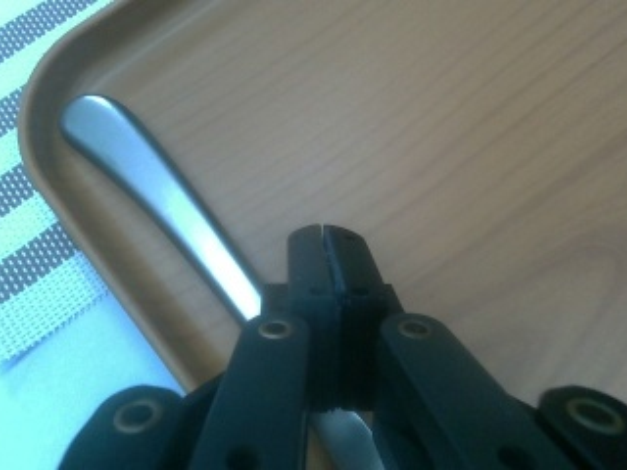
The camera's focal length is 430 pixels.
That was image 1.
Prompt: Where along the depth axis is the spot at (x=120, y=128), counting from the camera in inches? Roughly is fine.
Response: roughly 5 inches

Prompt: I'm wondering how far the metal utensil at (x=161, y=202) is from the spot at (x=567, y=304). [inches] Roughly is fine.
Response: roughly 4 inches

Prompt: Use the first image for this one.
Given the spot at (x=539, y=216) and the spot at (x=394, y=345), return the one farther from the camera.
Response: the spot at (x=539, y=216)

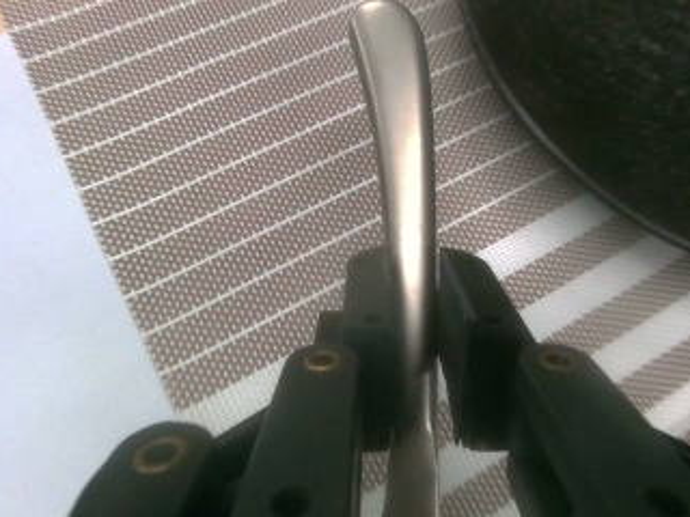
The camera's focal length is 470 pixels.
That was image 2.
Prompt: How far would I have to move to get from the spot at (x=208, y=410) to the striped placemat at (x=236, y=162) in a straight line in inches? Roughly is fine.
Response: roughly 3 inches

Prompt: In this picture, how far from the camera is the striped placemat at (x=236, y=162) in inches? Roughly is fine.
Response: roughly 6 inches

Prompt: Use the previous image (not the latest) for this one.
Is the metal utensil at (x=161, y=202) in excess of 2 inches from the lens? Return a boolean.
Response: true

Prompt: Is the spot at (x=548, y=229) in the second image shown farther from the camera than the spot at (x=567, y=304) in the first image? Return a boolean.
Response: true

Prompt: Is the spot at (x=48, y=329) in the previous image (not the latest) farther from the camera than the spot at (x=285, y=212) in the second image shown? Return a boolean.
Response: false

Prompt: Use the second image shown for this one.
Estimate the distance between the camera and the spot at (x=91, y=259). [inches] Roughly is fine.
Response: roughly 6 inches

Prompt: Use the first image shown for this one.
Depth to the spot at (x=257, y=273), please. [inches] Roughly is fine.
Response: roughly 4 inches

